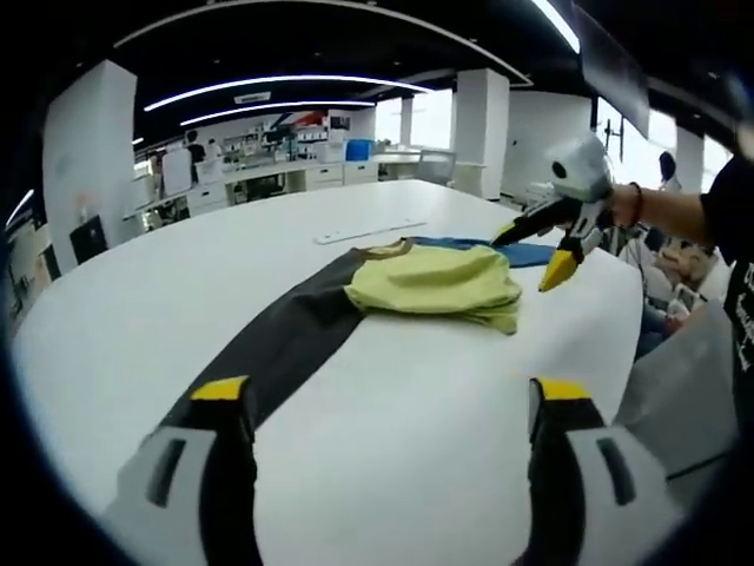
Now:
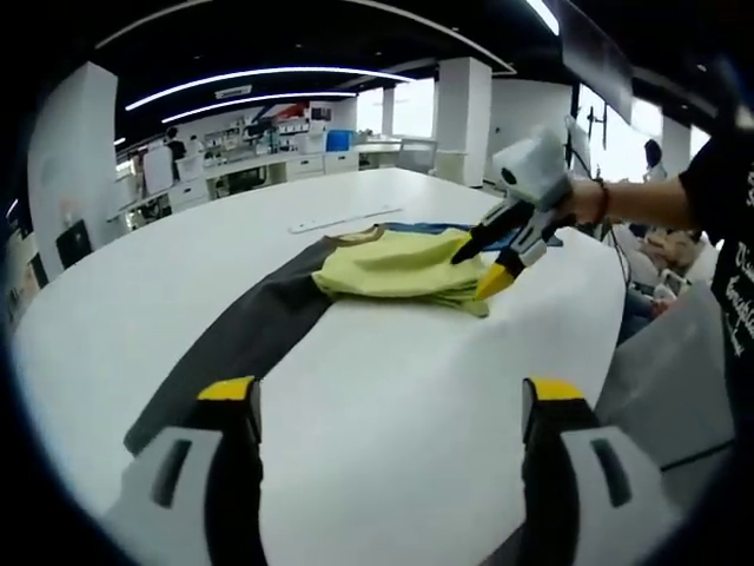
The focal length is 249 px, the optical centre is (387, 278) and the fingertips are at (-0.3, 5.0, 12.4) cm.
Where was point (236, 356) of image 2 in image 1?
[265, 366]
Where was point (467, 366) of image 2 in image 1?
[496, 382]
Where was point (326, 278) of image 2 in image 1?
[359, 293]
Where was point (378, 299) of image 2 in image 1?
[410, 315]
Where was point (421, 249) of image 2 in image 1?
[453, 265]
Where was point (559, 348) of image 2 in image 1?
[581, 364]
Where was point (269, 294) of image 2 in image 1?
[299, 306]
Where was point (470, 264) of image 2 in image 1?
[500, 281]
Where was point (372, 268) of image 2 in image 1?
[405, 283]
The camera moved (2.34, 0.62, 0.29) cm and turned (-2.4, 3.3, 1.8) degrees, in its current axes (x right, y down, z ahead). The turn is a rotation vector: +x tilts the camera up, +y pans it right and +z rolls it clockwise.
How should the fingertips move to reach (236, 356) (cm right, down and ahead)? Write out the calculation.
Same point in image 1: (265, 366)
Lens distortion: too large to triangulate
Depth by eye ~ 22.8 cm
Right of the camera ~ -16.8 cm
Down from the camera ~ 8.6 cm
Offset = (right, down, depth) - fingertips = (-16.8, 8.6, 22.8) - (-0.3, 5.0, 12.4) = (-16.5, 3.6, 10.4) cm
Between the fingers? no
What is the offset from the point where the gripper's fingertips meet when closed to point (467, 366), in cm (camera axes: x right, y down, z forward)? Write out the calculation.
Same point in image 1: (496, 382)
Lens distortion: too large to triangulate
Depth by eye ~ 23.8 cm
Right of the camera ~ 8.2 cm
Down from the camera ~ 9.1 cm
Offset = (right, down, depth) - fingertips = (8.2, 9.1, 23.8) - (-0.3, 5.0, 12.4) = (8.5, 4.1, 11.4) cm
Between the fingers? no
